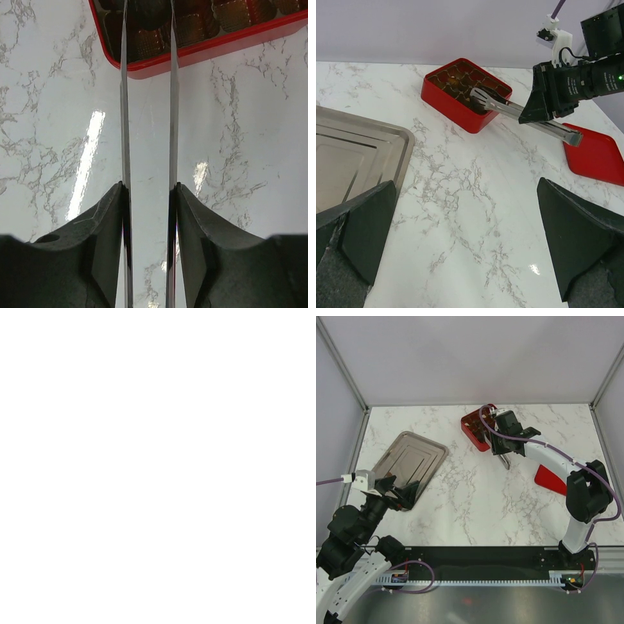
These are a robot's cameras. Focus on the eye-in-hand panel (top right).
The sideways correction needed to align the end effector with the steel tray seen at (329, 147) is 26 centimeters to the left.
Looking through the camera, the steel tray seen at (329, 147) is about 48 centimeters away.
